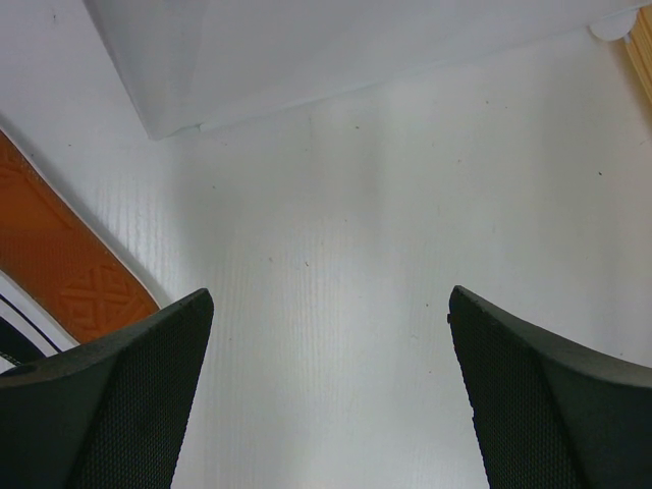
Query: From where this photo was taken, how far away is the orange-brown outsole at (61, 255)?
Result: Approximately 8.5 inches.
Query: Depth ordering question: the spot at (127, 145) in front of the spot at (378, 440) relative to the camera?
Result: Yes
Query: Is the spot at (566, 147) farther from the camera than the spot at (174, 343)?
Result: Yes
